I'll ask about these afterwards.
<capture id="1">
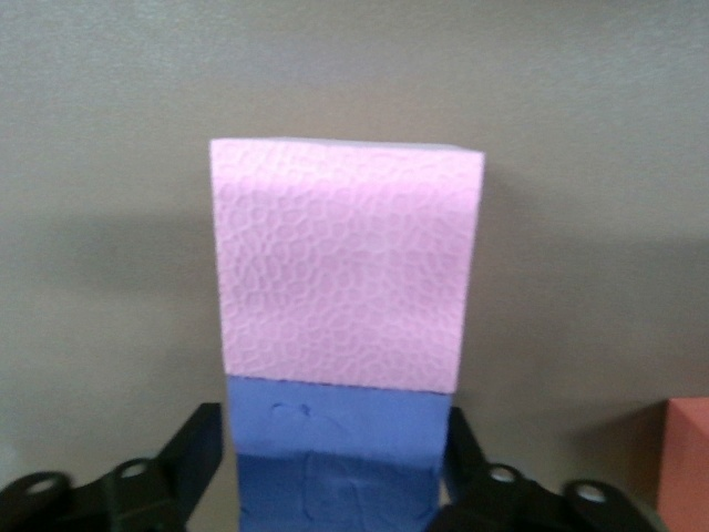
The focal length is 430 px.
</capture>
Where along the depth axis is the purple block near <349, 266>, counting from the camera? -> Roughly 4.0 in from the viewpoint.
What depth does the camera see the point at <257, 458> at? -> Around 4.6 in.
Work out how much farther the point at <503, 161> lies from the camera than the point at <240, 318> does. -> The point at <503, 161> sits 1.5 in further back.
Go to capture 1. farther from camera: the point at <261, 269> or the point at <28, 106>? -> the point at <28, 106>
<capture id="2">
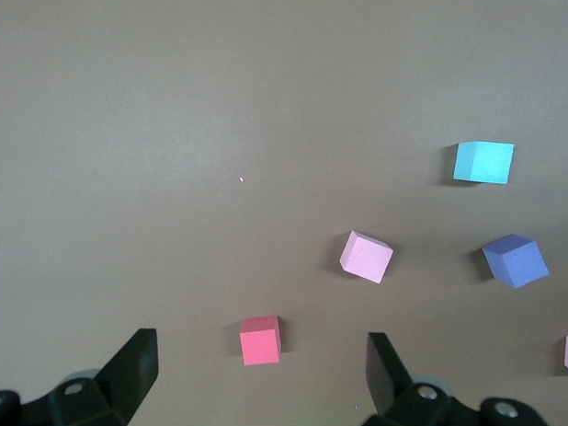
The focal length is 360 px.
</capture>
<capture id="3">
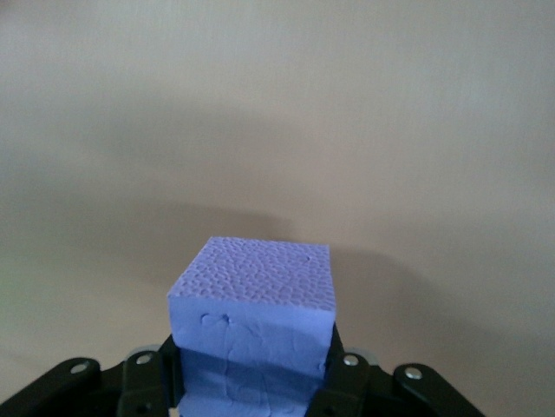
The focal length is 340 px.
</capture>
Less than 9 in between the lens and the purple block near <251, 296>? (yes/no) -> Yes
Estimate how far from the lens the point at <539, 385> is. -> Estimated at 8.6 in.
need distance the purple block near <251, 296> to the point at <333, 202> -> Estimated: 4.4 in.
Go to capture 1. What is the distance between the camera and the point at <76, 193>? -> The depth is 6.3 in.
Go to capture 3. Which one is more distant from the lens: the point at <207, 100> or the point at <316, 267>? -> The point at <207, 100>, by depth.
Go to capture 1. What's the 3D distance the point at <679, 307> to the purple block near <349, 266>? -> It's about 5.2 in.
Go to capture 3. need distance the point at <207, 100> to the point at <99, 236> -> Approximately 5.3 in.
